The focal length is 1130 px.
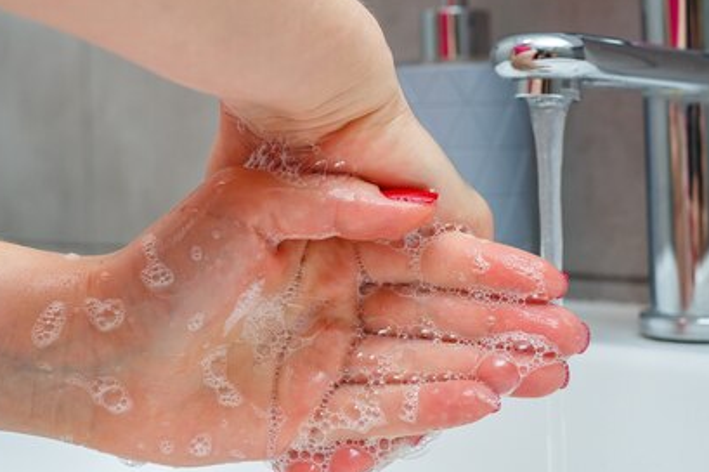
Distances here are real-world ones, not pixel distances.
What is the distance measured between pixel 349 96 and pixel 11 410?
8.2 inches

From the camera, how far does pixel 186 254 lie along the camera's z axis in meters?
0.47

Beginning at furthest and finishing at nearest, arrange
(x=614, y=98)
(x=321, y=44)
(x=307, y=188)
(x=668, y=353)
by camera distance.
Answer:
(x=614, y=98) → (x=668, y=353) → (x=307, y=188) → (x=321, y=44)

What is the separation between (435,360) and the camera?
1.58ft

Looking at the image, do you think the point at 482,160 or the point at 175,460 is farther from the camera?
the point at 482,160

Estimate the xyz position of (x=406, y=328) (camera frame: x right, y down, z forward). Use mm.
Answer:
(23, 41, 499)

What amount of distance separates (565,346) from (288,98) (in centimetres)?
16

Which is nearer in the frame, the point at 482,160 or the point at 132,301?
the point at 132,301

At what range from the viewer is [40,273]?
510 millimetres

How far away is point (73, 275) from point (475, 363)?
0.18 m

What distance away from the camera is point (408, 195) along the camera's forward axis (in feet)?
1.50

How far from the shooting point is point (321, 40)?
38cm

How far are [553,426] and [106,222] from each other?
54 centimetres

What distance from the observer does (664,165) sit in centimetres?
64

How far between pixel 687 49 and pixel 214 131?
45 centimetres

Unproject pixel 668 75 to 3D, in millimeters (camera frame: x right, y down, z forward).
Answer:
(164, -84, 588)

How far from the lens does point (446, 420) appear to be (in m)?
0.46

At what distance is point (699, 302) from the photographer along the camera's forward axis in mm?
635

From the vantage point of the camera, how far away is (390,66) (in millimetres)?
429

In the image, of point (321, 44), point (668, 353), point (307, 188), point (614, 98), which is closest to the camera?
point (321, 44)

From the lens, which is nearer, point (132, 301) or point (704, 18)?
point (132, 301)

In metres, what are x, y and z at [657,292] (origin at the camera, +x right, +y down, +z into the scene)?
(0.17, 0.03, 0.65)

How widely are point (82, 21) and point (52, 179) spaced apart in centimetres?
79
